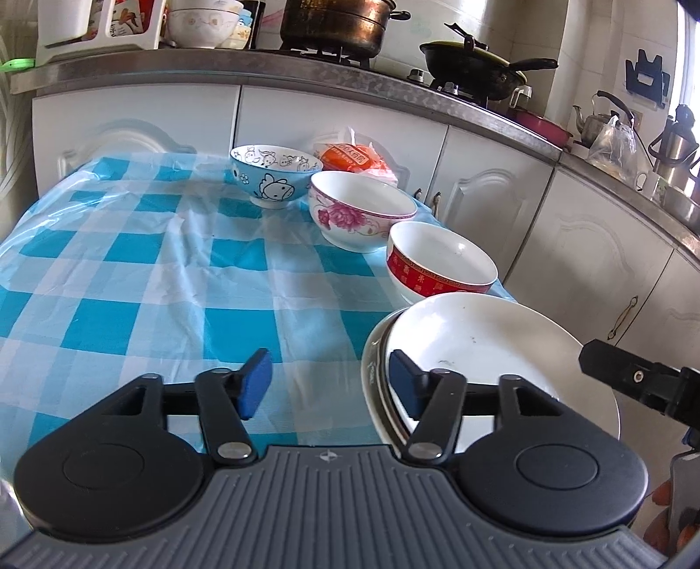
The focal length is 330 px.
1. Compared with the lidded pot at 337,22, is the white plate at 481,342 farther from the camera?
Nope.
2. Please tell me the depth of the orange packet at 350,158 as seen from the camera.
Roughly 445mm.
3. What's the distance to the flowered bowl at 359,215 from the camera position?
I'd say 304mm.
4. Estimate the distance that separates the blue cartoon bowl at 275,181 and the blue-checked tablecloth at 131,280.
About 189mm, straight-line.
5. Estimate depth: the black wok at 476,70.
Its depth is about 636mm.
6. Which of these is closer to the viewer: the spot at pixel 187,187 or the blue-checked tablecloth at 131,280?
The blue-checked tablecloth at 131,280 is closest.
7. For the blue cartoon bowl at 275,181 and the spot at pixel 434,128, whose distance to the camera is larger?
The spot at pixel 434,128, I'd say.
